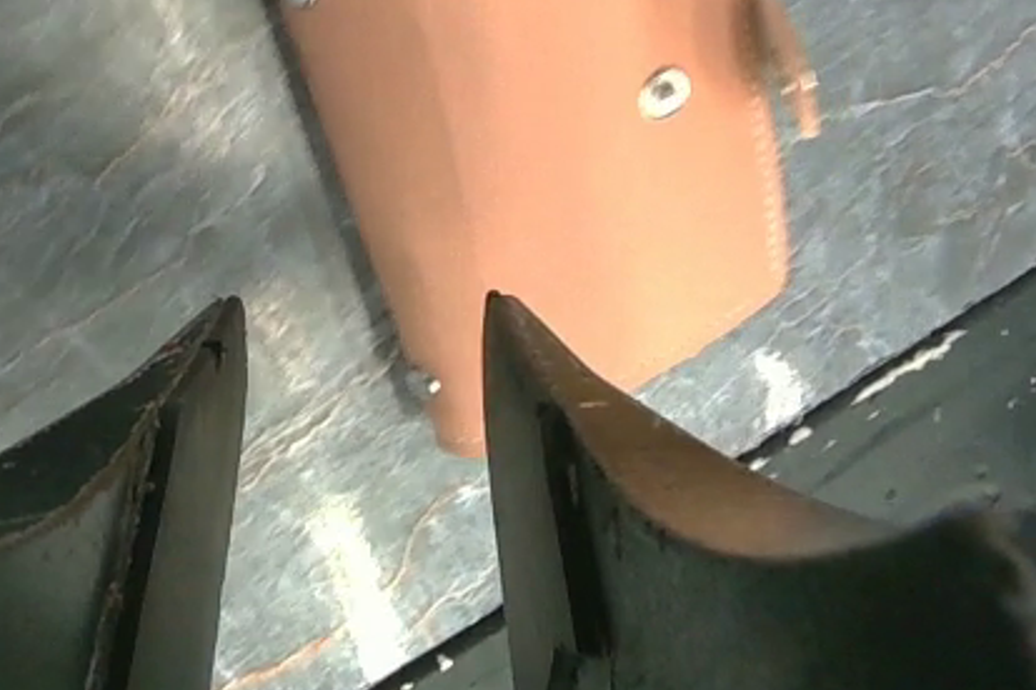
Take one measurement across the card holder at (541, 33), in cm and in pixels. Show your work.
Physical size ≈ 8.3 cm
Opposite edges: (338, 174), (783, 14)
Size in pixels = √((783 − 338)² + (174 − 14)²) = 473 px
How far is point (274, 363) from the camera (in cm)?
17.2
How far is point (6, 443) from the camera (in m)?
0.15
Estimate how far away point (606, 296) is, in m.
0.17
